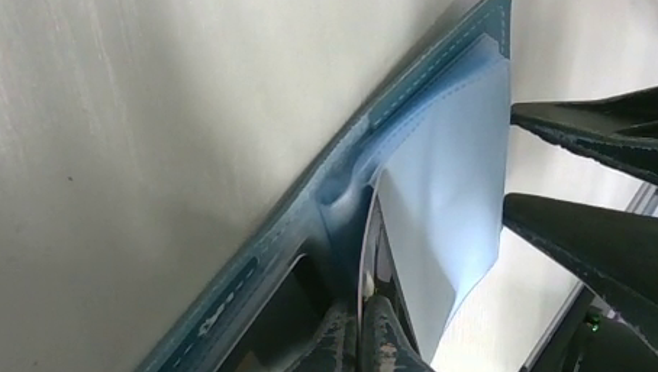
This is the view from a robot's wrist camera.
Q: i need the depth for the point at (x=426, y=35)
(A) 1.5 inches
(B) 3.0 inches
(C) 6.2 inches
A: C
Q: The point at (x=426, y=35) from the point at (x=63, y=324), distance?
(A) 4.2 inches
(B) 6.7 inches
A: A
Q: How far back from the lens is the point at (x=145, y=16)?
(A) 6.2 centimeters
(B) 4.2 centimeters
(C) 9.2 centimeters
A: C
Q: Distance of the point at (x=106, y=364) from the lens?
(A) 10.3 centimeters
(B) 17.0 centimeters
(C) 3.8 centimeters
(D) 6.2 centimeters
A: A
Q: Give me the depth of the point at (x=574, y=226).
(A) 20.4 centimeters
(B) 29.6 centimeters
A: A
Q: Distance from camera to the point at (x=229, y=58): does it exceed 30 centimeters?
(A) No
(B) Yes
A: A
